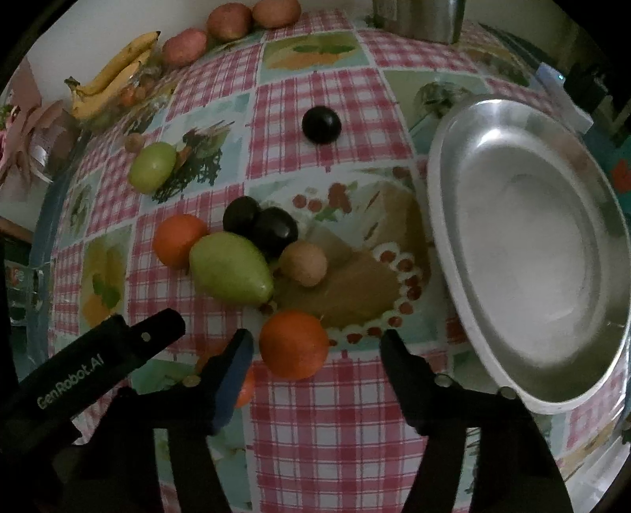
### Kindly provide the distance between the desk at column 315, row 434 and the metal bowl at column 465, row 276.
about 0.129 m

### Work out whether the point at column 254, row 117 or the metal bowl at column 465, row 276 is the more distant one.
the point at column 254, row 117

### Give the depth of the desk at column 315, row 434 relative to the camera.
about 0.121 m

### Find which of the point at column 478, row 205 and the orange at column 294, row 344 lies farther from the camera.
the point at column 478, row 205

